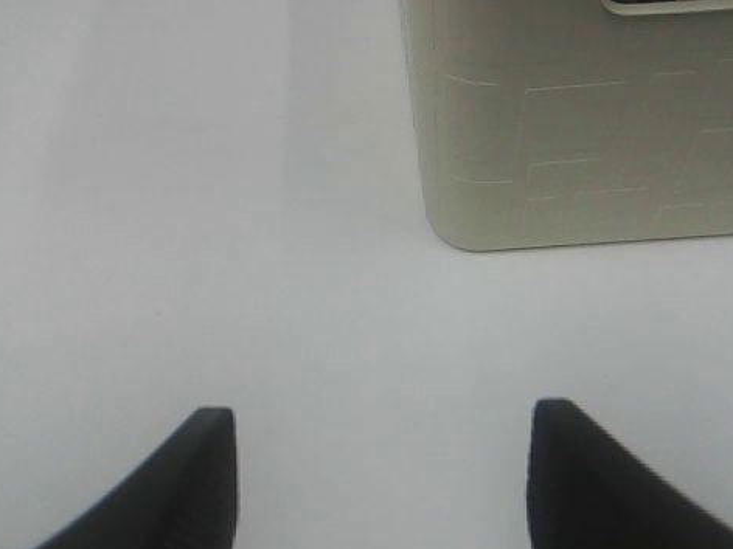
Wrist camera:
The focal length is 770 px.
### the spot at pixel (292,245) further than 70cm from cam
No

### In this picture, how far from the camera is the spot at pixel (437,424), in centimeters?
Around 39.7cm

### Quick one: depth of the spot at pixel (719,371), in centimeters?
Around 41.0cm

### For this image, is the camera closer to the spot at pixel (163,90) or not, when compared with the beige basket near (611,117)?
No

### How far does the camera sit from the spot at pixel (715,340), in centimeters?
Around 42.2cm

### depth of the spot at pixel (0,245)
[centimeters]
Around 48.3cm

